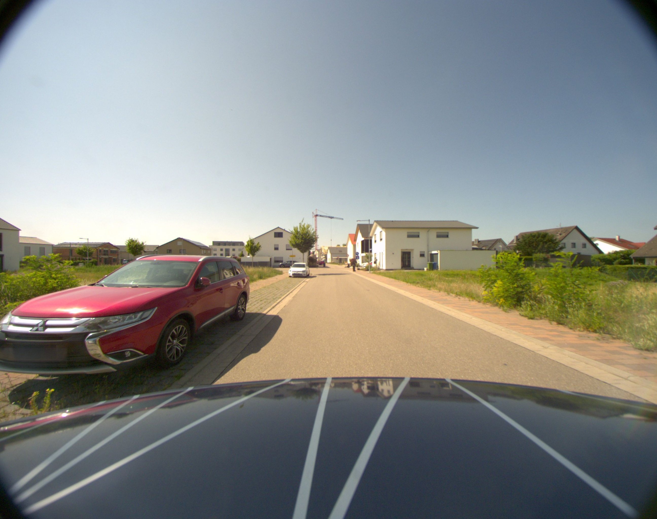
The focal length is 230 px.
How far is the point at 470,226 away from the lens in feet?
102

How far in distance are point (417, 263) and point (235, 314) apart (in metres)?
29.1

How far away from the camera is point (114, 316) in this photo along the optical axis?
2.80 metres

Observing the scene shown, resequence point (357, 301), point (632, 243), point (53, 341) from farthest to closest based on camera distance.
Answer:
1. point (632, 243)
2. point (357, 301)
3. point (53, 341)

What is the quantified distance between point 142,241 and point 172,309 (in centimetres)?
4746

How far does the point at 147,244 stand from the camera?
39357 millimetres

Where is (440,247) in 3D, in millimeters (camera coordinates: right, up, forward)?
(14845, 1970, 31061)

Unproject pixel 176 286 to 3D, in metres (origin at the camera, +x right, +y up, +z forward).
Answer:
(-3.34, -0.53, 5.02)

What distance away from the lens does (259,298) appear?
10.4 m

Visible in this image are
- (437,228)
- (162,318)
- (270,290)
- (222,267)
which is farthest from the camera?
(437,228)

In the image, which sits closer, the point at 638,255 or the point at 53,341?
the point at 53,341

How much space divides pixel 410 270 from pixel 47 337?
1179 inches

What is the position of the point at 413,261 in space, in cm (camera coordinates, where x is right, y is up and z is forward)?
(1138, 9, 3143)

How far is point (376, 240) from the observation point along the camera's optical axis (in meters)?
38.0

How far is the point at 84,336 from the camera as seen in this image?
8.35 ft

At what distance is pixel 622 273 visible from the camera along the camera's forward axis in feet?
86.4

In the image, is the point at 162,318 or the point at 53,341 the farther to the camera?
the point at 162,318

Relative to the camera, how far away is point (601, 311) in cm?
571

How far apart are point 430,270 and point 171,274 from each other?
2785 cm

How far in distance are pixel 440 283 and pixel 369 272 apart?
46.0 ft

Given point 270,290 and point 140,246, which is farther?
point 140,246

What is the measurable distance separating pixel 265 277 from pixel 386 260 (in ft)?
55.3

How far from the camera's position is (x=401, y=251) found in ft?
105
